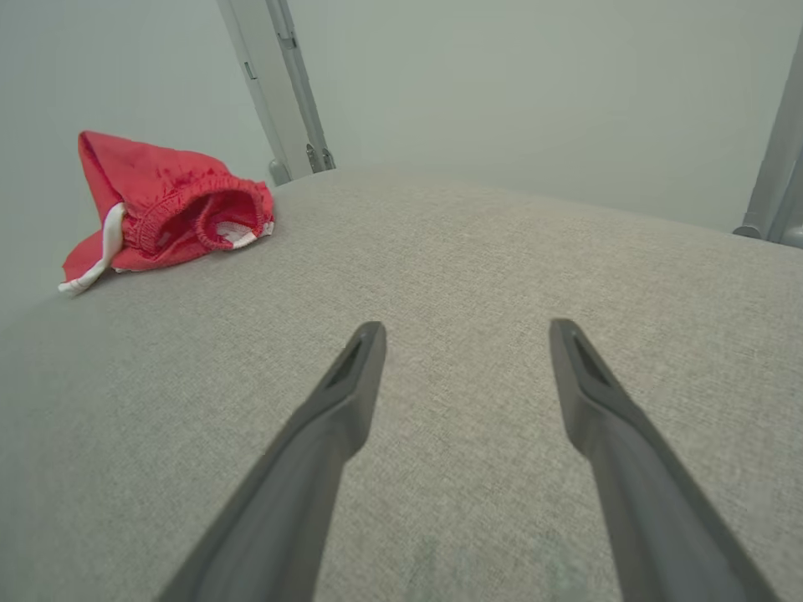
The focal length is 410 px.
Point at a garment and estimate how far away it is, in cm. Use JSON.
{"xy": [179, 207], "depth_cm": 34.9}
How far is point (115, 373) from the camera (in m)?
0.277
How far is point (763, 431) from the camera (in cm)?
17.6
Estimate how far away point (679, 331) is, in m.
0.229
